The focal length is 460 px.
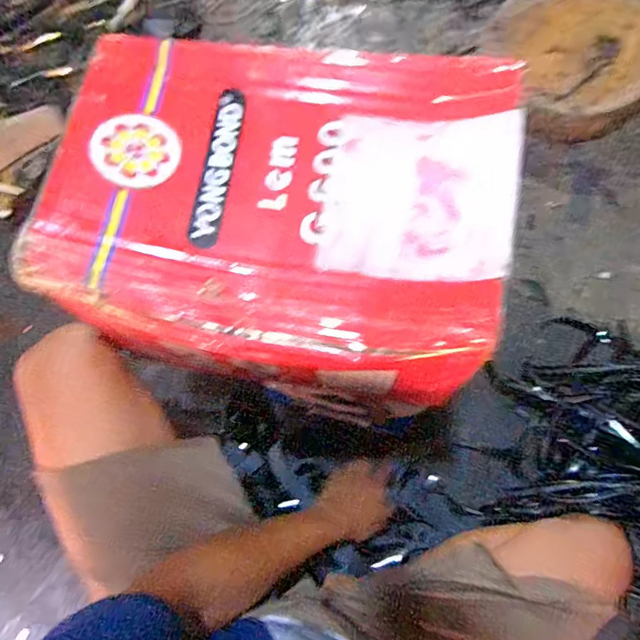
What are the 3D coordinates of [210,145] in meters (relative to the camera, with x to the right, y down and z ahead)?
(-0.089, -0.138, 0.387)

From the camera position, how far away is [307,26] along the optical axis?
45.47 inches

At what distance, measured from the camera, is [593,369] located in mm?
729

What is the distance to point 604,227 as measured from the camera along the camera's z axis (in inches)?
36.41

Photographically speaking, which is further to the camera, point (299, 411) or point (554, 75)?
point (554, 75)

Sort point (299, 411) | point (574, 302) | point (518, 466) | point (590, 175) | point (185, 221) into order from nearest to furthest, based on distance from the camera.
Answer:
1. point (185, 221)
2. point (299, 411)
3. point (518, 466)
4. point (574, 302)
5. point (590, 175)

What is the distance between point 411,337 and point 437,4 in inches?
45.48

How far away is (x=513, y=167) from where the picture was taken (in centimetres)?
33.5

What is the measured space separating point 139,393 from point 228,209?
214 millimetres

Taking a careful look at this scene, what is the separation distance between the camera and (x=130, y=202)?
360 mm

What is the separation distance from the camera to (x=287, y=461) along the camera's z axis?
0.592 meters

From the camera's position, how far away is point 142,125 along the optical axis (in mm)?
388

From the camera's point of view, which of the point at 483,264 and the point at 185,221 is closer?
the point at 483,264

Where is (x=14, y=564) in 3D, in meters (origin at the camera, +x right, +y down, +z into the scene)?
(-0.461, 0.371, 0.651)

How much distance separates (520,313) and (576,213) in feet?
0.947

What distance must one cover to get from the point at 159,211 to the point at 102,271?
66 mm

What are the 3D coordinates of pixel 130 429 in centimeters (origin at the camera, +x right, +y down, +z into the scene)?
(-19.2, 11.2, 45.3)

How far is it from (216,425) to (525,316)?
0.555 meters

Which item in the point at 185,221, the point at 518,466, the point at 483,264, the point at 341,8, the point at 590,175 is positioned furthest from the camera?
the point at 341,8

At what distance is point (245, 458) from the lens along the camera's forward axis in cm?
54.7

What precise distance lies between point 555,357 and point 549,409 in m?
0.090

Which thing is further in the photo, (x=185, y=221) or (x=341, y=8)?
(x=341, y=8)

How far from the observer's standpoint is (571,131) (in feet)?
3.149
